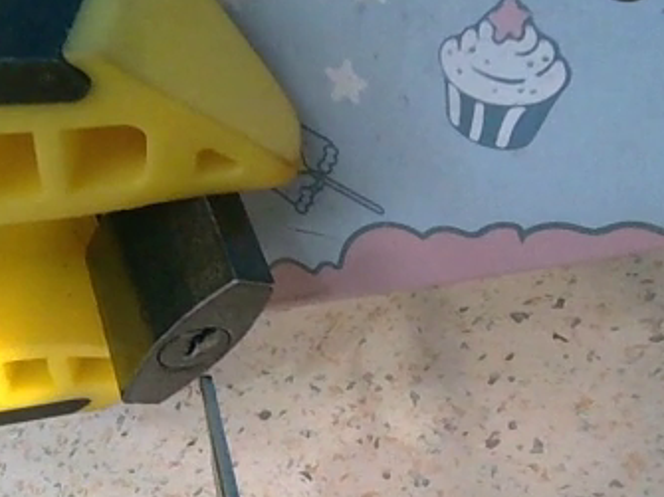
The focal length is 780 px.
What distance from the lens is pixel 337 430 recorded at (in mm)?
195

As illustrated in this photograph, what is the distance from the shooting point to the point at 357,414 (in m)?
0.196

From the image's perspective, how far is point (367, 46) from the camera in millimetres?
104

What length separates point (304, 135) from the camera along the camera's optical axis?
0.113m

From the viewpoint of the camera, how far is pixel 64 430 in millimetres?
236

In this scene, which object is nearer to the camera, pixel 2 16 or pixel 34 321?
pixel 2 16

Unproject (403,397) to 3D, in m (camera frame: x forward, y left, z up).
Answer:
(0.194, -0.017, -0.037)

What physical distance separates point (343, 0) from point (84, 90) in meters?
0.037

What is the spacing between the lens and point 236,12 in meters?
0.109

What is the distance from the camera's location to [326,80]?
0.108m

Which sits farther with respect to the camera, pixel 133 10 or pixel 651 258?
pixel 651 258

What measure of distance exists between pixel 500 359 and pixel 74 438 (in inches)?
5.18

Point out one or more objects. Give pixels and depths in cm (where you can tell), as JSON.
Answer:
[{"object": "padlock", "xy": [193, 305], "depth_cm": 9.7}, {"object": "key", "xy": [224, 462]}]

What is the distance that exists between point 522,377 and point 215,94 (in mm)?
116

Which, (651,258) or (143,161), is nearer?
(143,161)

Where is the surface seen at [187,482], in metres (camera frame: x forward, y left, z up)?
(0.203, 0.039, -0.063)

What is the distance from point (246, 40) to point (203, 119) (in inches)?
0.81

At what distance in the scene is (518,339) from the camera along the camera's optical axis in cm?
19.2
